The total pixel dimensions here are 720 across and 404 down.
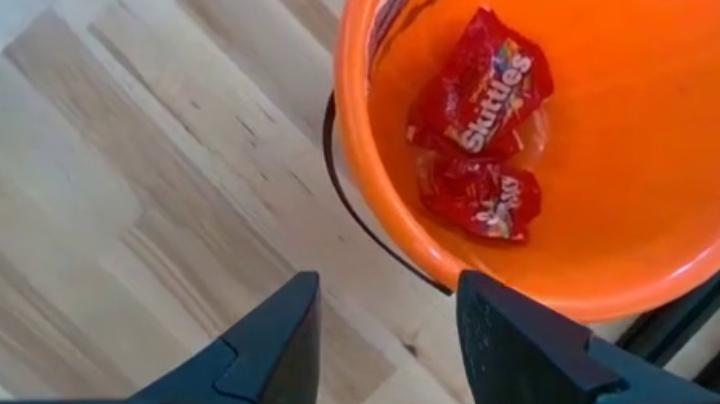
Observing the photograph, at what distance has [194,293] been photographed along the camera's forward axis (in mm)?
298

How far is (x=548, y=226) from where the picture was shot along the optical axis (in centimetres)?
26.6

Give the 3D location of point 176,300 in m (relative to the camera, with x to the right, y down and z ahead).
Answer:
(-0.106, 0.057, 0.297)

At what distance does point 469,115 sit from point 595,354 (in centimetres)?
23.4

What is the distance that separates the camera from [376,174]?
17.4cm

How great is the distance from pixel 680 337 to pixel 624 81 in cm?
16.7

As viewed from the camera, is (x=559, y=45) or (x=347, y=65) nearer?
(x=347, y=65)

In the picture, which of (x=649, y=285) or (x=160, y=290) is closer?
(x=649, y=285)

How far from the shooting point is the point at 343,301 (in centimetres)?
30.8

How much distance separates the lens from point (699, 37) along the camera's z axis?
21.3 cm

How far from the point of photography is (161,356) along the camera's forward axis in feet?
0.974

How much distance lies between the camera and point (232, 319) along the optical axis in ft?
0.988

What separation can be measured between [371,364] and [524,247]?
12.2 centimetres

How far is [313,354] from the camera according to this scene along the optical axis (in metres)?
0.092

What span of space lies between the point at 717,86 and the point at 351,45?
0.498 ft

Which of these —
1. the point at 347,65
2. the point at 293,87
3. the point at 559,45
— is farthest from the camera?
the point at 293,87

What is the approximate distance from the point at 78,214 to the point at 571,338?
28.7 cm

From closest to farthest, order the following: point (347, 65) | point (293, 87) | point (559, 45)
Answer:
point (347, 65), point (559, 45), point (293, 87)

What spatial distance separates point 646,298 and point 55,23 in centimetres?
31.9

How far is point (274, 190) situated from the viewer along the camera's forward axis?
0.303 m

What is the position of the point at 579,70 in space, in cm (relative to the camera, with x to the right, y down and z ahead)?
(11.7, -7.0, 28.0)

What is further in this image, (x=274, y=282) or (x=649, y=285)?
(x=274, y=282)

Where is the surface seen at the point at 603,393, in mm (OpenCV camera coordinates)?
(28, 22, 60)
